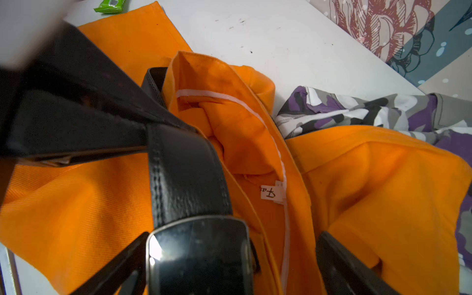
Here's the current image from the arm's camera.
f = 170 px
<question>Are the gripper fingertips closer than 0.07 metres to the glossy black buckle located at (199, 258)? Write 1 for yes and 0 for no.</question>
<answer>1</answer>
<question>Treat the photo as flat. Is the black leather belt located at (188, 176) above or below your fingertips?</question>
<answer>above</answer>
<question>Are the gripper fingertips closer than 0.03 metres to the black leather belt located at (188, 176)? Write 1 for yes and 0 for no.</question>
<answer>0</answer>
